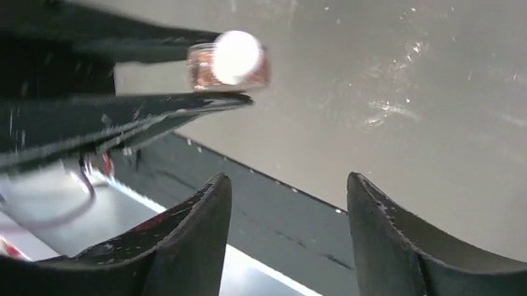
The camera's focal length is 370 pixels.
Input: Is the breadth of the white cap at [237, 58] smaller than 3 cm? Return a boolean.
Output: true
